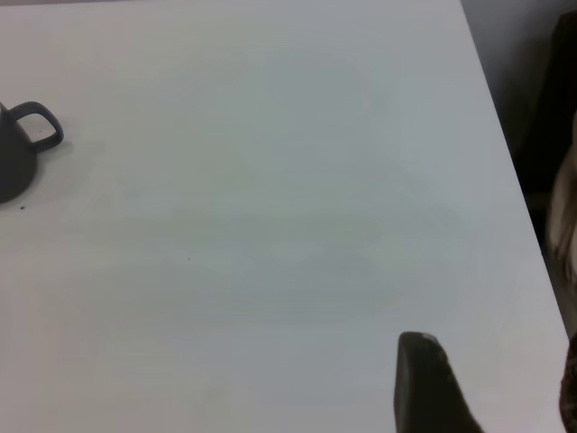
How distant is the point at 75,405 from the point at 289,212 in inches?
10.15

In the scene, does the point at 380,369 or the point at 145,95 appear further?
the point at 145,95

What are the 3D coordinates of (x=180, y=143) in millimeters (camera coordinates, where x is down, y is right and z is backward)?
(-84, -112, -598)

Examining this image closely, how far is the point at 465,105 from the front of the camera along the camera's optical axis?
24.34 inches

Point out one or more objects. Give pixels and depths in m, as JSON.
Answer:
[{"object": "grey cup", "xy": [17, 159], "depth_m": 0.543}]

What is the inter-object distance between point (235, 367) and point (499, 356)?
225mm

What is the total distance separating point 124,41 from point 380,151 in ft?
1.134

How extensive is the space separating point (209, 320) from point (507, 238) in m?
0.292

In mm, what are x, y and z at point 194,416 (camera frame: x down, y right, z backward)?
(159, -73, -450)

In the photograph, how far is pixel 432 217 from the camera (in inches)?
21.41

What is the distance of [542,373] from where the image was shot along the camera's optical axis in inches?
18.25

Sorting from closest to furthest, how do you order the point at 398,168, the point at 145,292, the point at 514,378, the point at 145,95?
1. the point at 514,378
2. the point at 145,292
3. the point at 398,168
4. the point at 145,95

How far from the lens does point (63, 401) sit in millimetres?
459

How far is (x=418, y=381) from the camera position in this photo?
0.101m

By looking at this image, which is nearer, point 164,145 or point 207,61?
point 164,145

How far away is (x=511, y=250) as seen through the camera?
524 millimetres

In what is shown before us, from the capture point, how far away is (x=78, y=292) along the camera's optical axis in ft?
1.673

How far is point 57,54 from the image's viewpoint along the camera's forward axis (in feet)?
2.204
